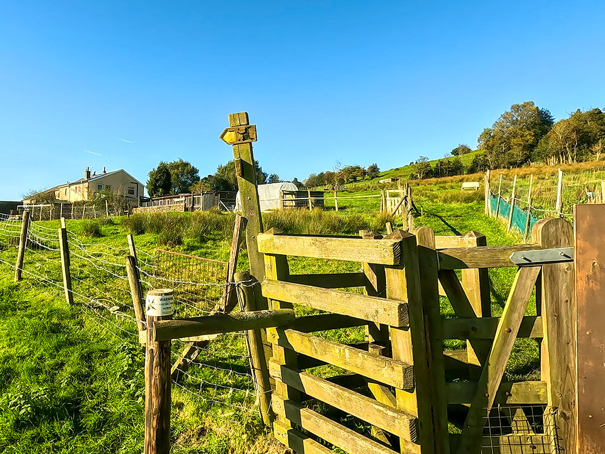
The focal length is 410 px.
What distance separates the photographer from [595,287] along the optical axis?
226 cm

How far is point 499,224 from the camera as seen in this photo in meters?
16.7

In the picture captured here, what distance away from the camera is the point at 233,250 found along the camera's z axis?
16.0 feet

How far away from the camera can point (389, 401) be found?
3080 mm

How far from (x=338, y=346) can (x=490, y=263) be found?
1214mm

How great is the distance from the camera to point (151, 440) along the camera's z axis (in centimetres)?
269

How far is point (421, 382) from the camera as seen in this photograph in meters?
2.58

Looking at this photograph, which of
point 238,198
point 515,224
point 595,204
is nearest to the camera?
point 595,204

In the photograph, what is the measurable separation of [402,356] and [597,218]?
1.34m

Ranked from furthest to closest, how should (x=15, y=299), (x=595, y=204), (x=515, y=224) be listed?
(x=515, y=224)
(x=15, y=299)
(x=595, y=204)

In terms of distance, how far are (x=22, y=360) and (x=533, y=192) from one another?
2119 centimetres

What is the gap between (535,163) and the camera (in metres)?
55.0

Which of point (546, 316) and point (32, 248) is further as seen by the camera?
point (32, 248)

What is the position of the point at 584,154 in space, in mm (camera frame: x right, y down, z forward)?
(33538, -8591, 49219)

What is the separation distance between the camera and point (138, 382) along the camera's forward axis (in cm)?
500

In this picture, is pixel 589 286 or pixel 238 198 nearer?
pixel 589 286

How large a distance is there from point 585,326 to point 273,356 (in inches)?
96.1

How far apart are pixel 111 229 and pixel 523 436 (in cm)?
1746

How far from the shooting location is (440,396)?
2697 mm

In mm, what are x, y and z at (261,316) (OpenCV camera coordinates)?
(-324, 702, 3234)

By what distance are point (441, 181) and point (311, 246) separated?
52657mm

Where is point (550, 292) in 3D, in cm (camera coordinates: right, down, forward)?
(144, 38, 241)

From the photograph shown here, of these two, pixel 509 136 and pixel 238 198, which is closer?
pixel 238 198
